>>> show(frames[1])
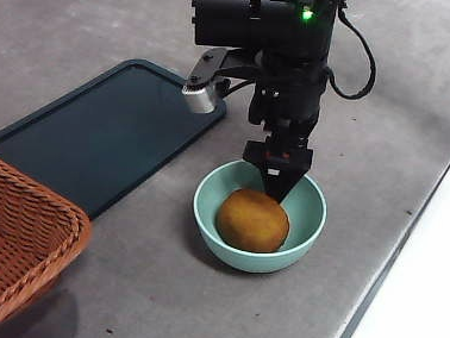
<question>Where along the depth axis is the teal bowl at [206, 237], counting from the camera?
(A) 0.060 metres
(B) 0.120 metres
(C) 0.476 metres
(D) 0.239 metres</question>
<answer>(C)</answer>
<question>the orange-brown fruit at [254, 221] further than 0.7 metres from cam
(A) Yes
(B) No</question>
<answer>(B)</answer>
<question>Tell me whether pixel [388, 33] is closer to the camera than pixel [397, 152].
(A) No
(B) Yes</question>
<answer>(A)</answer>
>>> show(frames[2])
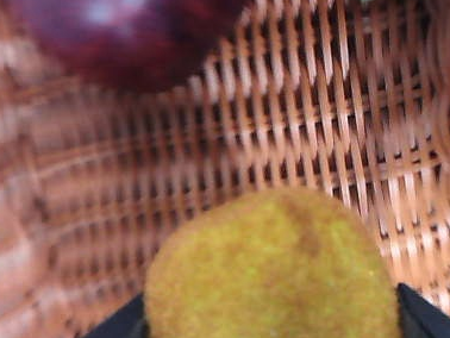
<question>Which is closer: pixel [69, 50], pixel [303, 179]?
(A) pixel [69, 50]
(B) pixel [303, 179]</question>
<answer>(A)</answer>
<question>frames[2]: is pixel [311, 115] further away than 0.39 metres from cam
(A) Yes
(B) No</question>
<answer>(B)</answer>
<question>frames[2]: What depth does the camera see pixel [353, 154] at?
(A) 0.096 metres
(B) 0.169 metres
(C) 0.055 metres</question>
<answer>(B)</answer>
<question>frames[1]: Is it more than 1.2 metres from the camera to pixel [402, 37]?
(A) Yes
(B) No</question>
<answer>(B)</answer>
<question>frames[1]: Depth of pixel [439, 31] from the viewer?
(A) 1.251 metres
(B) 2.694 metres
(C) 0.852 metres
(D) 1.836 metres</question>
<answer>(C)</answer>
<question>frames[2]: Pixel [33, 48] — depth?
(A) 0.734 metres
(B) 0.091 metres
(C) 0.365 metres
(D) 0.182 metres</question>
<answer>(D)</answer>
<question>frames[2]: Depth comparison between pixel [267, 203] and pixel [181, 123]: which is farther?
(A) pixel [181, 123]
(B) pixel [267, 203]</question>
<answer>(A)</answer>
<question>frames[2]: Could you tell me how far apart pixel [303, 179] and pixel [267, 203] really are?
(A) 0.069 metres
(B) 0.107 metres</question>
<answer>(A)</answer>
